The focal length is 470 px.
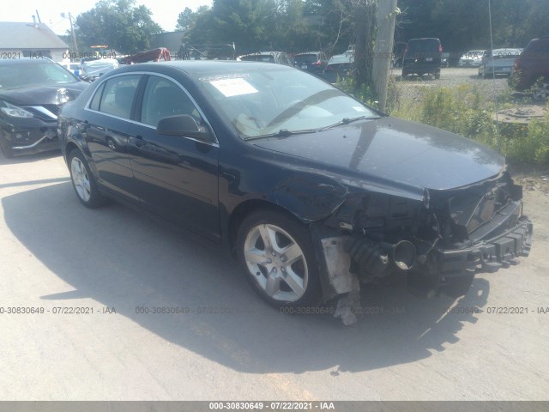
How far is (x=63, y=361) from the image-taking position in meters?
3.07

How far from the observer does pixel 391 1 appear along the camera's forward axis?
7.18m

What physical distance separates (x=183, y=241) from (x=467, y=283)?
2807mm

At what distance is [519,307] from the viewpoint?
347 centimetres

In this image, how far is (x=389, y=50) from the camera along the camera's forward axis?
7.61 metres

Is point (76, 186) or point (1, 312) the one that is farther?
point (76, 186)

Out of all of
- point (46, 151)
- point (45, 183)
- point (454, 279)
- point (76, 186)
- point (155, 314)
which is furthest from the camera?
point (46, 151)

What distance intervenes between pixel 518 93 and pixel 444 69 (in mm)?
23793

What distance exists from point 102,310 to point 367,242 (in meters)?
2.15

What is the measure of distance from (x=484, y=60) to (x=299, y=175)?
20987 millimetres

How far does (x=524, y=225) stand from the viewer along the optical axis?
338 centimetres

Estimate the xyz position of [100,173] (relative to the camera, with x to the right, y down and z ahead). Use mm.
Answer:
(-1961, -363, 5250)

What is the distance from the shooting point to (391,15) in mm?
7191

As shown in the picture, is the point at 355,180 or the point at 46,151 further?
the point at 46,151

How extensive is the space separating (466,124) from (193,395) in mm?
6008

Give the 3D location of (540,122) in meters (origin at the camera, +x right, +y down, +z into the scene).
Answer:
(3.90, -1.23, 6.82)

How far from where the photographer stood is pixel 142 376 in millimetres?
2896

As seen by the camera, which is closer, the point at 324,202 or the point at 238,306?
the point at 324,202

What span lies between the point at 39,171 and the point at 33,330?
521cm

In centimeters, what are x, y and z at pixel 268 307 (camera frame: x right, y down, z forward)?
(-5, 78, 358)

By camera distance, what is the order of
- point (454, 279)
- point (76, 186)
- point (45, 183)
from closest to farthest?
1. point (454, 279)
2. point (76, 186)
3. point (45, 183)

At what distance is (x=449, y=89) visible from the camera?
7.91 m

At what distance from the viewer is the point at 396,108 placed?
889cm
